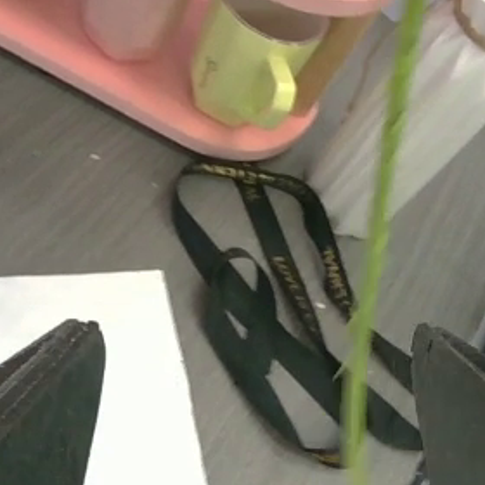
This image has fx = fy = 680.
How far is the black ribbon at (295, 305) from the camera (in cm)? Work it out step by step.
Real span ≈ 11.9 cm
Edges: (206, 332), (350, 290)
Span in pixels = √((350 - 206)² + (332 - 290)²) = 150 px
Distance from the camera = focal length · real span / span in pixels = 680 · 11.9 / 150 = 53.9 cm
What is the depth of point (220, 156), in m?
0.558
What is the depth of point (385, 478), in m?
0.491
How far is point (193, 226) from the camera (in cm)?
51.3
